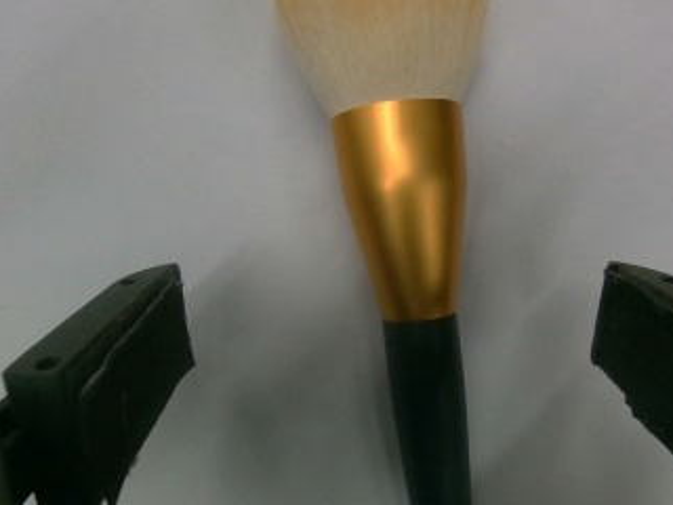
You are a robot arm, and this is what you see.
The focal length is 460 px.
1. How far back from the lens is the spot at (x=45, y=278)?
The distance from the camera to the spot at (x=45, y=278) is 4.5 in.
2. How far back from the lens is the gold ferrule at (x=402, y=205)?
The distance from the camera to the gold ferrule at (x=402, y=205) is 3.7 in.
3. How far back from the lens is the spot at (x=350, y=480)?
The distance from the camera to the spot at (x=350, y=480) is 4.6 in.
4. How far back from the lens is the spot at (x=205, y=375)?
The distance from the camera to the spot at (x=205, y=375) is 4.5 in.
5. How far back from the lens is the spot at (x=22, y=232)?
The distance from the camera to the spot at (x=22, y=232) is 4.5 in.
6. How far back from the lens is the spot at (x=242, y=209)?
The distance from the camera to the spot at (x=242, y=209) is 4.5 in.
